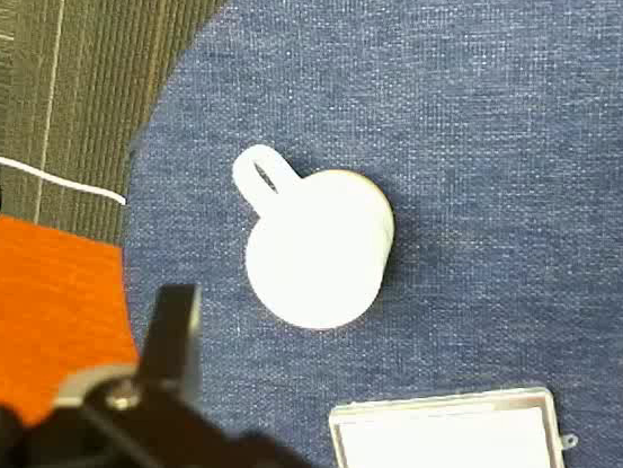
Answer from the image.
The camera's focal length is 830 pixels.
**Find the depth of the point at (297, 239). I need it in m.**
0.513 m.

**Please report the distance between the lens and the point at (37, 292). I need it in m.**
1.545 m.

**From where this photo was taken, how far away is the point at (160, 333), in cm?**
13.5 cm.

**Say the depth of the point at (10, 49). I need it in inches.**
56.9 in.

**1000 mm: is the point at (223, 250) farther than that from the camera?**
No.

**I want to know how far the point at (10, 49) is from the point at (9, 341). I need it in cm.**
56.0 cm.

